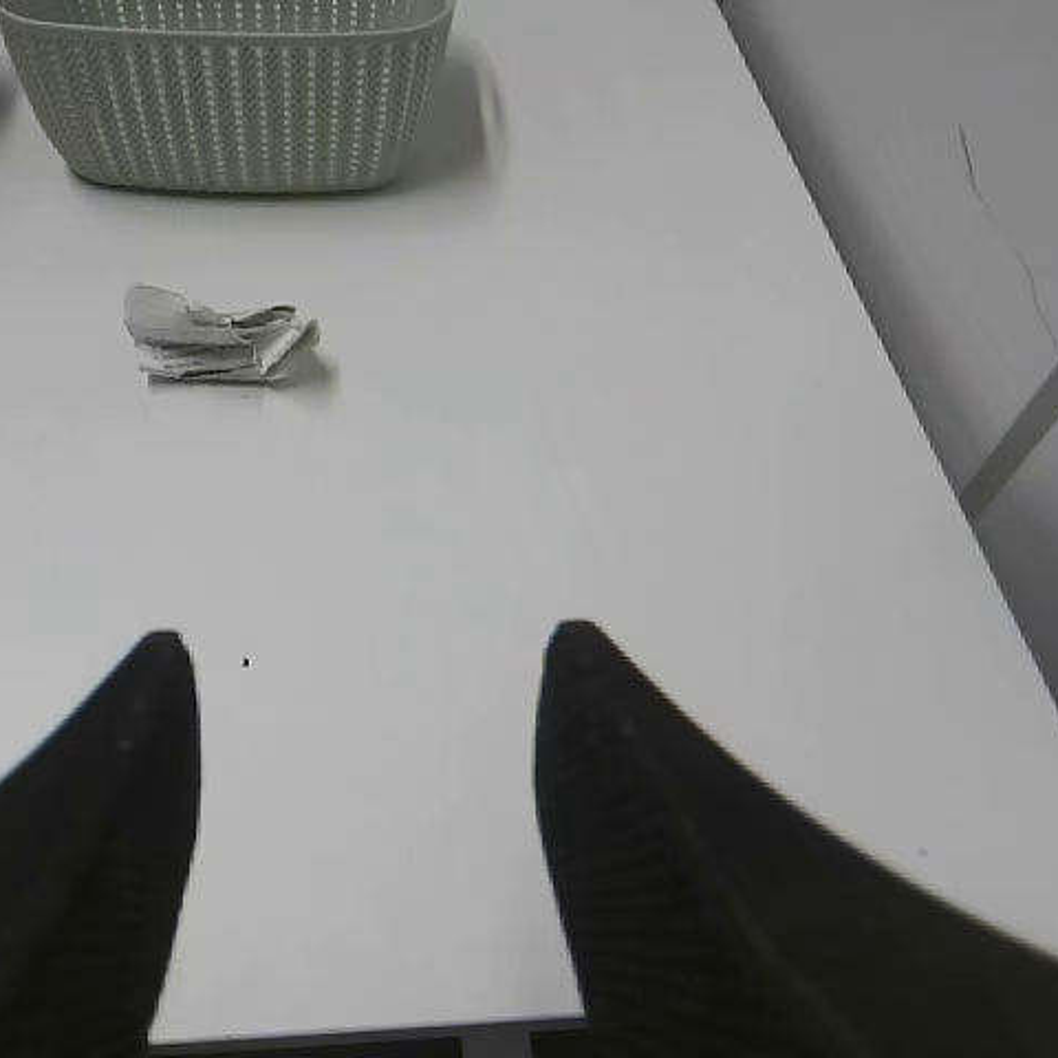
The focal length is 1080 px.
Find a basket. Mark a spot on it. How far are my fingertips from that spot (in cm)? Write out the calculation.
Where the fingertips would meet: at (375, 715), depth ≈ 12.1 cm
Basket: at (245, 98), depth ≈ 46.2 cm
Ahead = object depth − fingertip depth = 46.2 − 12.1 = 34.1 cm
Right of the fingertips ≈ -5.9 cm
Down from the fingertips ≈ -19.1 cm
Total distance = √(ahead² + right² + down²) = √(34.1² + (-5.9)² + (-19.1)²) = 39.5 cm
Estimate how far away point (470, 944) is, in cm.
31.3
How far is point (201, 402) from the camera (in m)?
0.435
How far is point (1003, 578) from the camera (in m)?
0.424
